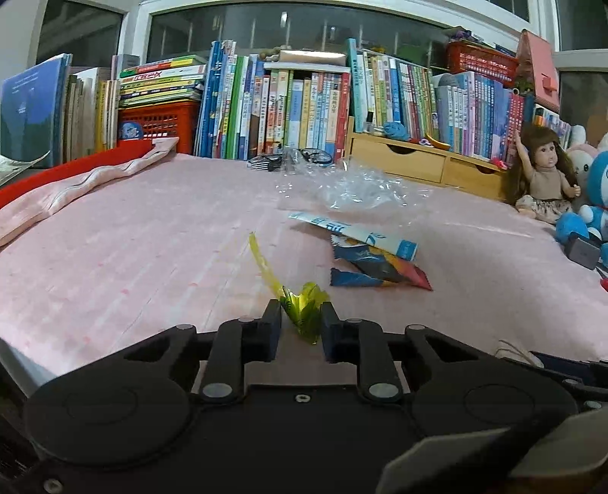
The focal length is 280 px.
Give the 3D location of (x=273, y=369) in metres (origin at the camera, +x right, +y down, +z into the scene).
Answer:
(-0.014, 0.066, 0.135)

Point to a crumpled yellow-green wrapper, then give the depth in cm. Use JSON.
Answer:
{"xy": [304, 310], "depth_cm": 14.2}

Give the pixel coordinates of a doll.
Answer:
(543, 175)

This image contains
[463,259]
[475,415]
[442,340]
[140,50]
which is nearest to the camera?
[475,415]

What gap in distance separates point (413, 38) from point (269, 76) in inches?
21.66

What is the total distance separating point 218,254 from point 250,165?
0.367 m

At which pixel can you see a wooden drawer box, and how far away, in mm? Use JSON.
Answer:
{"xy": [418, 160], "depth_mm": 621}

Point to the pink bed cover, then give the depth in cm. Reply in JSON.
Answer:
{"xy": [151, 247], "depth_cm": 22.8}

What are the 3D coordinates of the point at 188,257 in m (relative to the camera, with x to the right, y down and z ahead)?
(-0.092, 0.014, 0.220)

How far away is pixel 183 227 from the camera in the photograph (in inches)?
10.54

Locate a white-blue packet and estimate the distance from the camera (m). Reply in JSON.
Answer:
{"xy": [353, 230], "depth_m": 0.244}

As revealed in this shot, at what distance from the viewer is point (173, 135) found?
60.2 cm

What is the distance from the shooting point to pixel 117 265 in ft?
0.641

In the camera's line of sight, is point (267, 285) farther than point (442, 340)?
Yes

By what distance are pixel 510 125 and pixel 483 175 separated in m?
0.184

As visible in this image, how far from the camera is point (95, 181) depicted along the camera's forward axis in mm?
344

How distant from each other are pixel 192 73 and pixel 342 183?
509 millimetres

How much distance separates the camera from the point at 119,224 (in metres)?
0.260

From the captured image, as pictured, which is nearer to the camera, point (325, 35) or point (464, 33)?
point (464, 33)

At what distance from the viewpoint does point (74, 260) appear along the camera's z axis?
0.190 m

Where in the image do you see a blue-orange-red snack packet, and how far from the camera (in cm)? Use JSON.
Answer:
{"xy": [380, 272], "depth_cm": 21.1}

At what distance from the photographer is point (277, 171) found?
53.4 centimetres

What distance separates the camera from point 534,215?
48.1 cm
